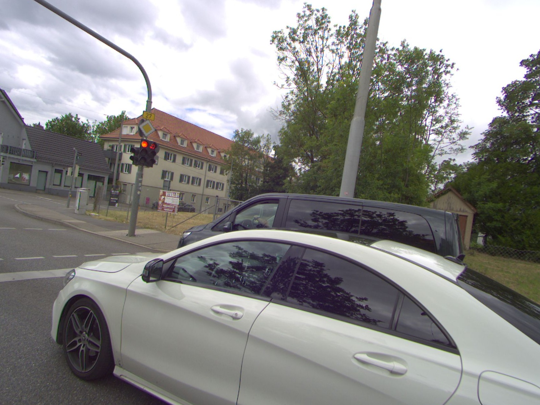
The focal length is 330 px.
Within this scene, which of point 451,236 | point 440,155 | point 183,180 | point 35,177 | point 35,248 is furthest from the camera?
point 183,180

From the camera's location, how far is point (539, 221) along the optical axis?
62.5 feet

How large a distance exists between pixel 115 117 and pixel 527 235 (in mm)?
63835

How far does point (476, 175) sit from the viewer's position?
2161 centimetres

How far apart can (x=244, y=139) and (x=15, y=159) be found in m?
25.2

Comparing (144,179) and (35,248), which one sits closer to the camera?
(35,248)

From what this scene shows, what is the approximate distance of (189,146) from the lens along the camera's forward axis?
57.3m

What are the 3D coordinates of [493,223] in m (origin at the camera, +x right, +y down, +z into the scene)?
(13.39, 1.22, 20.10)

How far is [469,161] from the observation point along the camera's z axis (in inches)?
819

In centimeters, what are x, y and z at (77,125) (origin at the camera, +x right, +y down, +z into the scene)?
(-2869, -1093, 4948)

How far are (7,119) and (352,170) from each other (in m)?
42.9

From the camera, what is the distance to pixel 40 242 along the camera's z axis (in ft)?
27.3

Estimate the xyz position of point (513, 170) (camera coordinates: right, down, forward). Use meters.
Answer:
(14.85, -1.86, 20.58)

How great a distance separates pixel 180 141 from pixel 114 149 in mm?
10182

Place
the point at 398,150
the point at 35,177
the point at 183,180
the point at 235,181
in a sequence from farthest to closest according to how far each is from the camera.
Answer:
1. the point at 183,180
2. the point at 235,181
3. the point at 35,177
4. the point at 398,150

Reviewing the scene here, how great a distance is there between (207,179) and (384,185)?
170 feet

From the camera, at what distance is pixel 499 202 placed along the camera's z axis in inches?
809

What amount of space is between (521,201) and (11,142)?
158ft

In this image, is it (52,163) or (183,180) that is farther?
(183,180)

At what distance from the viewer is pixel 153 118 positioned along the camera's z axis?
11.4 m

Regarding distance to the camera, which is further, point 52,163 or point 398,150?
point 52,163

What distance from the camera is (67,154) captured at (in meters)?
40.4

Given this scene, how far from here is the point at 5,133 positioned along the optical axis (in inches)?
1465
